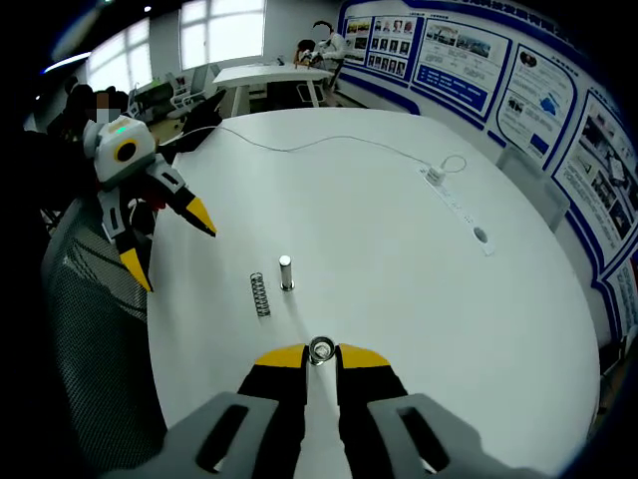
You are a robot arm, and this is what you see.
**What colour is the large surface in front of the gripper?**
White

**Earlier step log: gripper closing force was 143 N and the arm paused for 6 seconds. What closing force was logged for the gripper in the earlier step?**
The logged gripper closing force was 143 N.

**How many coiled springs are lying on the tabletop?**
One

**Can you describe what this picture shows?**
A wrist-camera view shows a gripper with yellow-tipped fingers holding a small metal part over a white table, with a spring, a metal pin, a power strip and a second gripper nearby in an office-like room.

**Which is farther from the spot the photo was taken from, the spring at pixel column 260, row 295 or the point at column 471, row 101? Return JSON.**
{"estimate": "point at column 471, row 101"}

